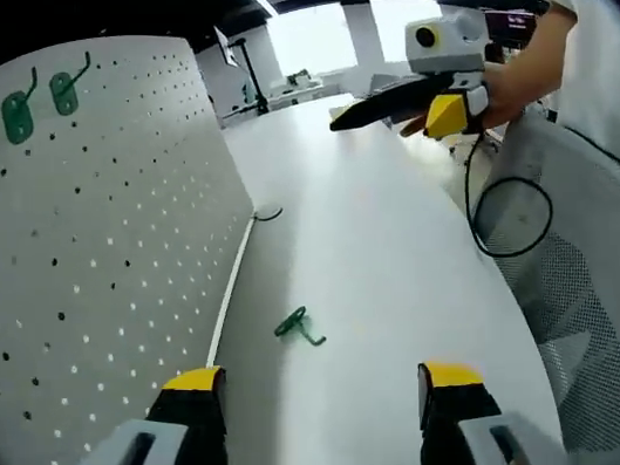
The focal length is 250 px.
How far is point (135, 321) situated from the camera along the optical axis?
0.160 meters

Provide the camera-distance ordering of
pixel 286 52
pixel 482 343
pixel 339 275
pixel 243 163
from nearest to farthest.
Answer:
pixel 482 343
pixel 339 275
pixel 243 163
pixel 286 52

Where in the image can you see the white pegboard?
(82,284)

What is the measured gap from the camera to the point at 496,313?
19.5 cm

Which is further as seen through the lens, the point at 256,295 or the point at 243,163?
the point at 243,163

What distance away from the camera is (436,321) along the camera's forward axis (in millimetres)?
215

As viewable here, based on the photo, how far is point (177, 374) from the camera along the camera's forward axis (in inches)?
7.36

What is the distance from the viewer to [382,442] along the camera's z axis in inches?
5.54

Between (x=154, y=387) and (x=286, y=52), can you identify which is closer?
(x=154, y=387)

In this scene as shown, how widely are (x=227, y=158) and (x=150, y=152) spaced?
0.196m

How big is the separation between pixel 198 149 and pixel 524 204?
449 millimetres

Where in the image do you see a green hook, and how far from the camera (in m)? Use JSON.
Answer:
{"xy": [297, 326], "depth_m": 0.258}

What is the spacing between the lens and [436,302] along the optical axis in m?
0.232

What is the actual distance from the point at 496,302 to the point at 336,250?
218 millimetres

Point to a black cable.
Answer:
(504, 212)

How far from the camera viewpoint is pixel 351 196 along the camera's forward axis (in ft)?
1.456

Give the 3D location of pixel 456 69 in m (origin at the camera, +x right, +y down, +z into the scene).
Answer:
(0.141, -0.166, 0.174)

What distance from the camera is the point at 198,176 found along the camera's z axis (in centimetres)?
30.6

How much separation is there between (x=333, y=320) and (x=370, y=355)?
5.9 centimetres

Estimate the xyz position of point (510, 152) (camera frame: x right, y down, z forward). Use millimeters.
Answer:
(259, -112, 234)

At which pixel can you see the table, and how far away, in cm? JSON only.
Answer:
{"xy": [386, 273], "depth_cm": 28.4}
